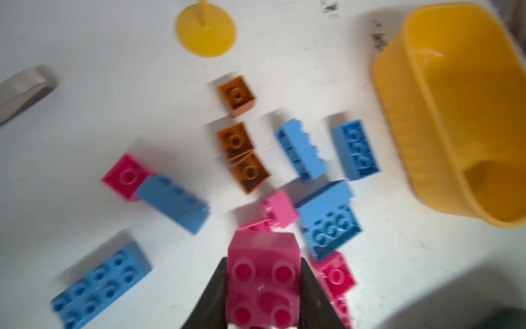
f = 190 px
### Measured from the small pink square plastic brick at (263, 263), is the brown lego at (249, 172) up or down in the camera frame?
Up.

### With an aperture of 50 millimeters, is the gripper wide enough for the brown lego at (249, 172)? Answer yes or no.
Yes.

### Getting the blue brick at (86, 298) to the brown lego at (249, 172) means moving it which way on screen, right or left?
Right.

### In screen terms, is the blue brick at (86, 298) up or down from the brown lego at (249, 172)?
Down.

